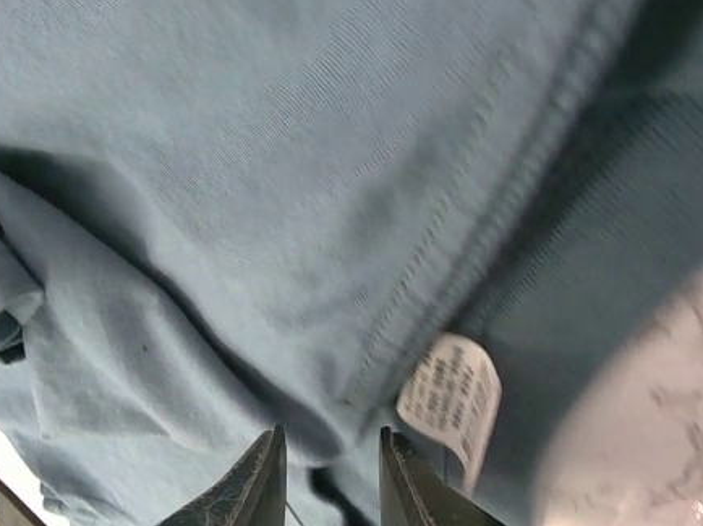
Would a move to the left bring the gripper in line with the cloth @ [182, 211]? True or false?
True
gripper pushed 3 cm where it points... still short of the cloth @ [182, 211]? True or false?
True
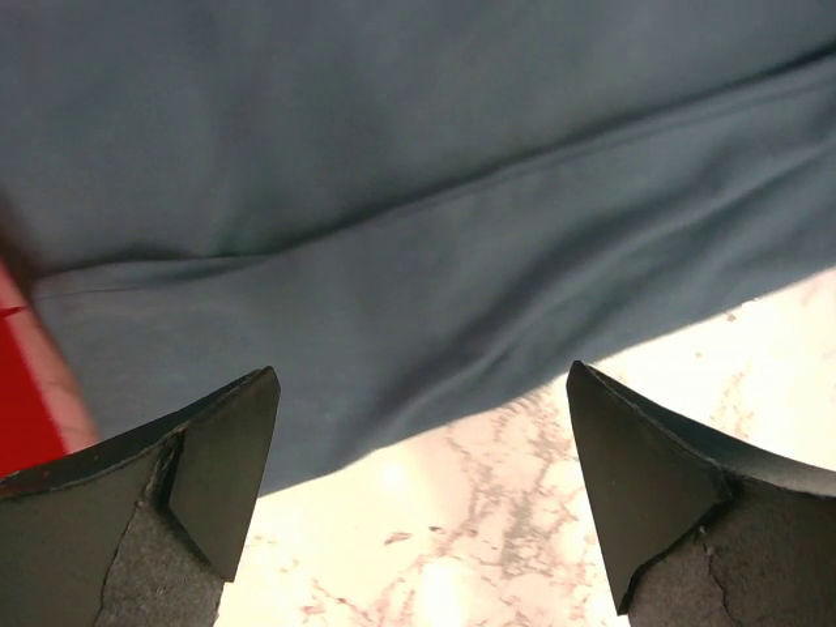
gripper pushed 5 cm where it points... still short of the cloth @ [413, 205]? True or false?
True
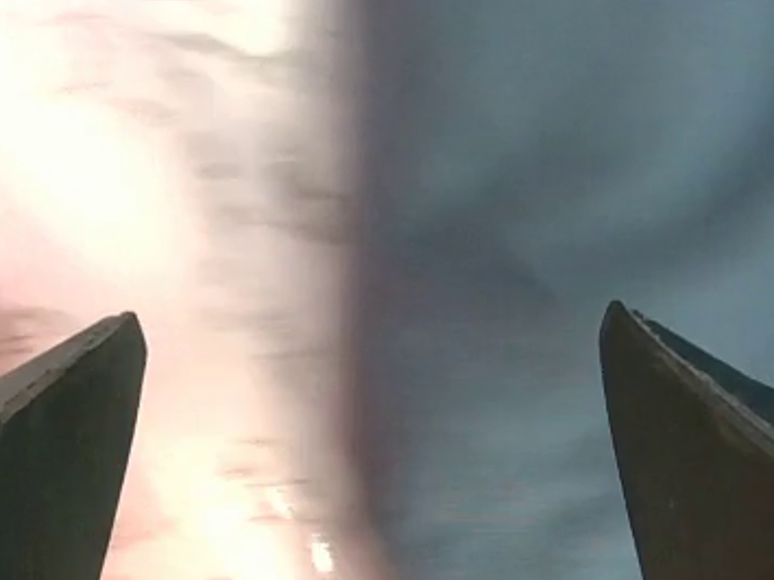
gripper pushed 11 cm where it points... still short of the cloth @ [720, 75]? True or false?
False
